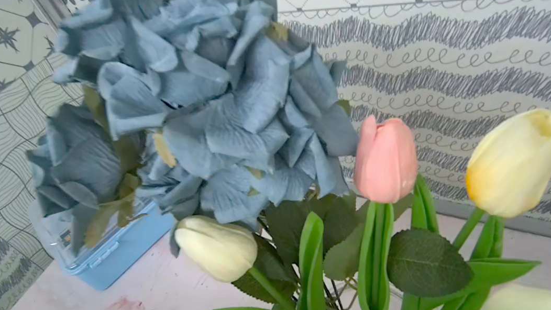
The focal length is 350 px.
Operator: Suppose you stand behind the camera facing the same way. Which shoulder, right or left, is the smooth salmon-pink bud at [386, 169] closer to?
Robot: Right.
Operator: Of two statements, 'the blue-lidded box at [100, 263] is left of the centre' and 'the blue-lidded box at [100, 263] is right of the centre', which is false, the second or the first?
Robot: The second.
